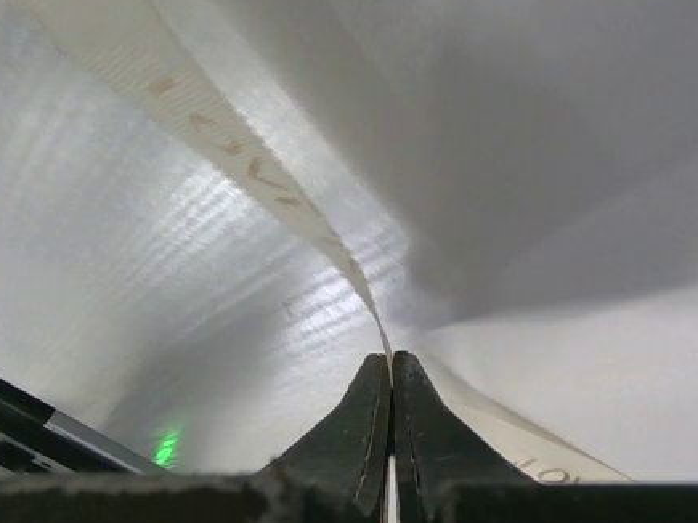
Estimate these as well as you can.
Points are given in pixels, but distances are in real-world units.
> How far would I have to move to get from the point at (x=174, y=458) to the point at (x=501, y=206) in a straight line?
I'd say 0.234 metres.
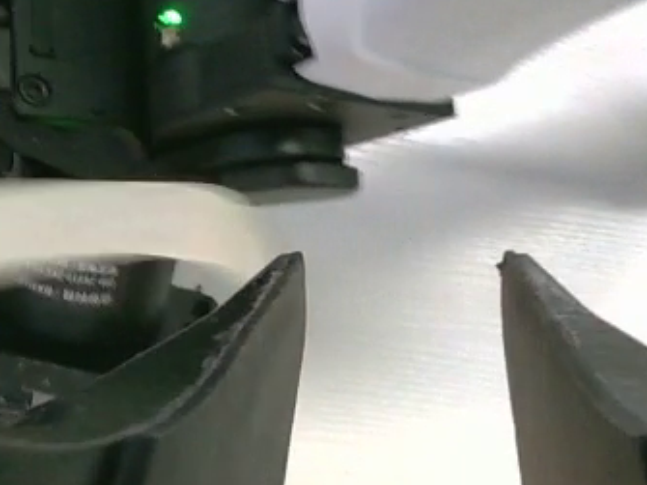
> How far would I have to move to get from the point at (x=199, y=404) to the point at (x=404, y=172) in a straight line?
I'd say 0.276 metres.
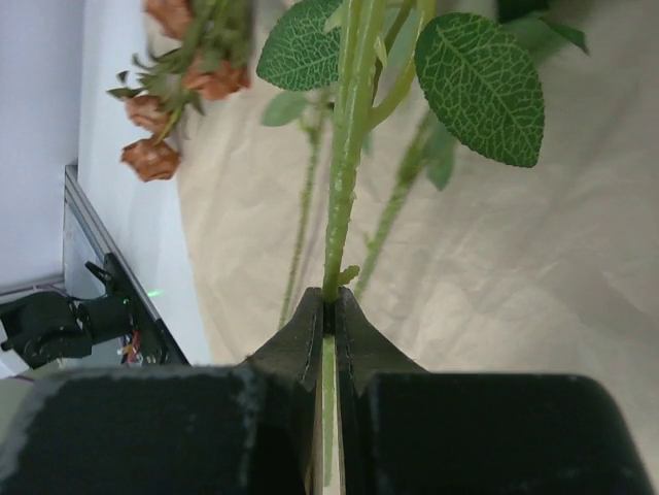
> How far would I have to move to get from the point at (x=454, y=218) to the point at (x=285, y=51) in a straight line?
I'd say 0.132 metres.
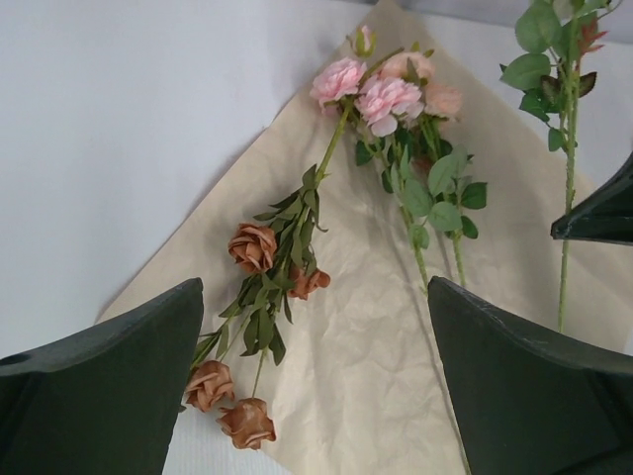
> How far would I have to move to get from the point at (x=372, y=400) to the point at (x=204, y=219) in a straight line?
I'd say 0.246 metres.
